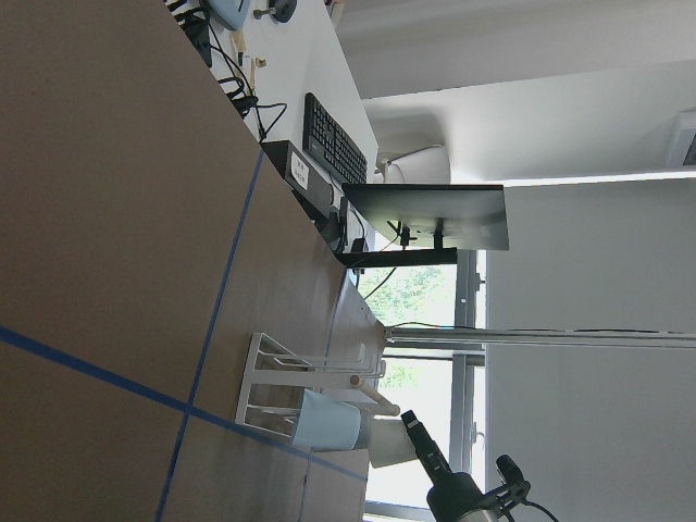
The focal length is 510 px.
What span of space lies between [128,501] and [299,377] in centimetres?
25.3

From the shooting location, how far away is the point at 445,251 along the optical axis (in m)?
1.186

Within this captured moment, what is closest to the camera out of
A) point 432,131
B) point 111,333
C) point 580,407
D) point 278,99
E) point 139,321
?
point 111,333

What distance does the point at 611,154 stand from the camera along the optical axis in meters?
2.481

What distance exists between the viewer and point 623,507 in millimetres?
2052

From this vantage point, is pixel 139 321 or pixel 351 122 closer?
pixel 139 321

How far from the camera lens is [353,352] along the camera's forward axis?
1.179 metres

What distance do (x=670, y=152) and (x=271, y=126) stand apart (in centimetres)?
211.7

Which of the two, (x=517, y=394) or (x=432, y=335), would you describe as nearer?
(x=432, y=335)

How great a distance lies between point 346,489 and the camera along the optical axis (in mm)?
1116

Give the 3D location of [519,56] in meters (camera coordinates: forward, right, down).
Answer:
(2.179, 0.736, -0.897)

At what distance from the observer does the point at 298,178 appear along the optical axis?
38.81 inches

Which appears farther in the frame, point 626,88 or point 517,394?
point 517,394

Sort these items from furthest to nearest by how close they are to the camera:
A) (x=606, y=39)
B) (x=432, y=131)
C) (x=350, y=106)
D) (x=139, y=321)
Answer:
(x=432, y=131) > (x=606, y=39) > (x=350, y=106) > (x=139, y=321)

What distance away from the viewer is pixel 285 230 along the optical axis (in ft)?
2.792

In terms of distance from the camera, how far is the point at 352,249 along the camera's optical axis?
1479mm

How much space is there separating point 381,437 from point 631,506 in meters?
1.836

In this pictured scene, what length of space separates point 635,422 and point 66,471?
2.301 metres

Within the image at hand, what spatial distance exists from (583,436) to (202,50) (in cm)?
215.8

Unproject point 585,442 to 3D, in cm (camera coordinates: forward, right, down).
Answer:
(217.1, 101.9, 76.7)

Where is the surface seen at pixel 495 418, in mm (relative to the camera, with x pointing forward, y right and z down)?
(2318, 673, 707)

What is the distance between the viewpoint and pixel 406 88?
2309 mm

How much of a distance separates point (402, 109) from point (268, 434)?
6.312ft
